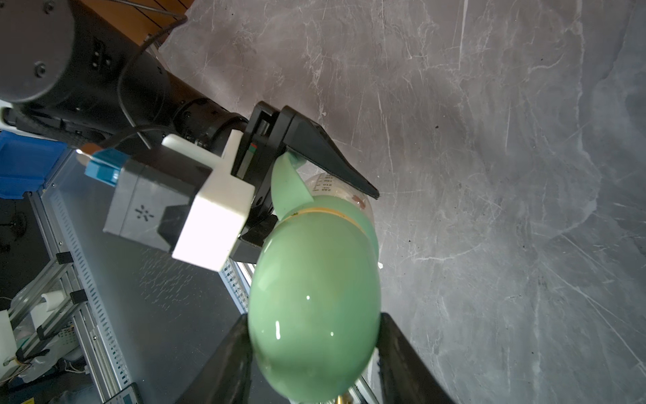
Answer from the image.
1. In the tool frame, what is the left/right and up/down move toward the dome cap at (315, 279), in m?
0.001 m to the left; 0.030 m up
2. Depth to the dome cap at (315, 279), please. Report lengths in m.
0.078 m
